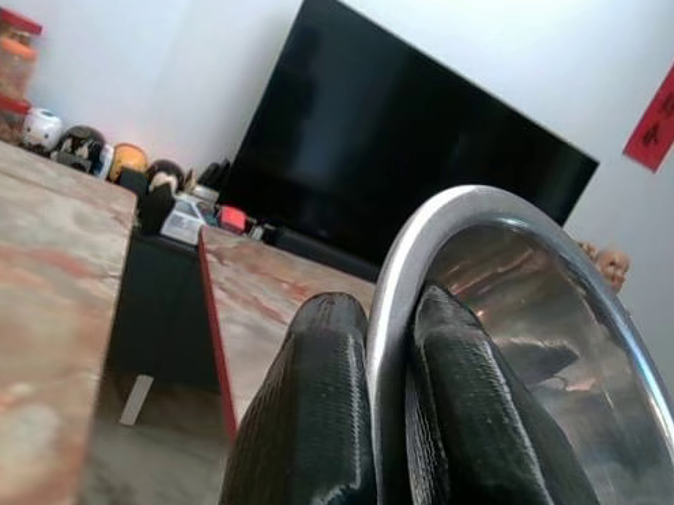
Question: From this vantage point, how far off is the spot at pixel (587, 459)? Use mm. A rough figure will do.
Answer: 156

Question: The spot at pixel (296, 346) is how far from the spot at pixel (115, 157)? Use mm. A rough figure will do.
Answer: 1515

Question: So is the spot at pixel (115, 157) further from the camera than 840 millimetres, would you say? Write 1 for yes and 0 for no.
Answer: 1

Question: How far away from the viewer does the spot at pixel (573, 417) sit? Use mm. A rough figure will do.
Answer: 159

Question: Next: the spot at pixel (70, 486) or the spot at pixel (633, 473), which is closer to the camera?
Answer: spot at pixel (633, 473)

Question: What's the front-to-back distance from the spot at pixel (296, 346) to the spot at pixel (493, 272), relative to the camera? Use mm. A rough figure will do.
Answer: 72

Question: The spot at pixel (493, 272) from the spot at pixel (573, 417), distance? Use mm. A rough figure will do.
Answer: 51

Question: What distance separates the spot at pixel (70, 486) from the spot at pixel (587, 459)? Use mm. A rough figure will do.
Answer: 244

